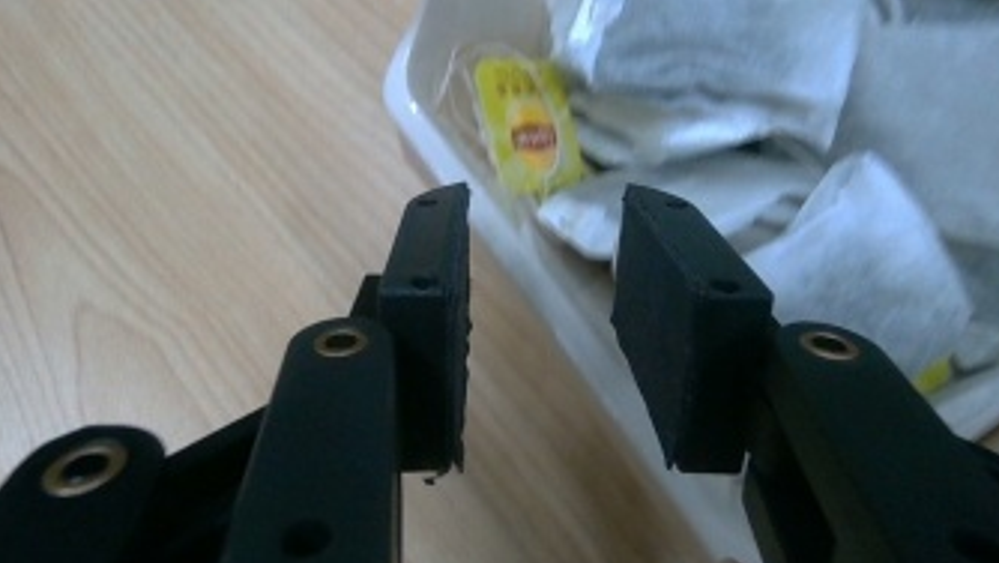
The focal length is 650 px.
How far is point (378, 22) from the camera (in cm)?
23.1
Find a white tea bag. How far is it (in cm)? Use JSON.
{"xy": [856, 274], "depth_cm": 11.8}
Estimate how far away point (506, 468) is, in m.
0.152
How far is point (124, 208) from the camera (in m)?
0.185
